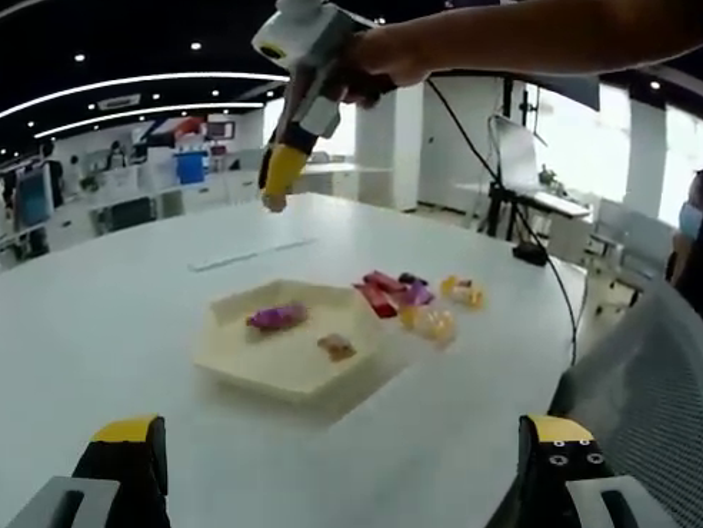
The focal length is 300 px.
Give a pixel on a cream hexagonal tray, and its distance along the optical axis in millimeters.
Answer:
[229,358], 292 millimeters

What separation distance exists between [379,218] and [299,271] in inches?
19.15

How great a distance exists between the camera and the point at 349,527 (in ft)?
0.465

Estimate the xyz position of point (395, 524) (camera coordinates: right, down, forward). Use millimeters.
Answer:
(32, 171, 143)

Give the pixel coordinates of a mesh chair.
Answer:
[672, 415]

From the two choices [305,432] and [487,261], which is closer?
[305,432]

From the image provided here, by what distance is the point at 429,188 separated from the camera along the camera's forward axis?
5060 millimetres

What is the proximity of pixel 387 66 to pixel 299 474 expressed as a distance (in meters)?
0.352

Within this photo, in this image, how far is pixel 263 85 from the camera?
5.254 metres

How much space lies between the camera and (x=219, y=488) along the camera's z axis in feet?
0.517

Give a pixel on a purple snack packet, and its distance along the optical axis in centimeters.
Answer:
(276, 318), 35.4 centimeters

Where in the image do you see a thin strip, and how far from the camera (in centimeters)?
[250,252], 62.2 centimeters

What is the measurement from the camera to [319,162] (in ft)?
15.583

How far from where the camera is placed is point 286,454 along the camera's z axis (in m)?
0.197

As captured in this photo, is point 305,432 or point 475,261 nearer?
point 305,432

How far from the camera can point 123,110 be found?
442.8 cm

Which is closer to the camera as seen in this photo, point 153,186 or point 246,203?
point 246,203

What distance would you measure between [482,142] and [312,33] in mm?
4891

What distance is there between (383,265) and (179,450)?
470 mm

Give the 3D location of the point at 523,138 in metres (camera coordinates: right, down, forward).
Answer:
(0.652, -0.489, 0.938)

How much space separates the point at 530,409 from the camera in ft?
0.781
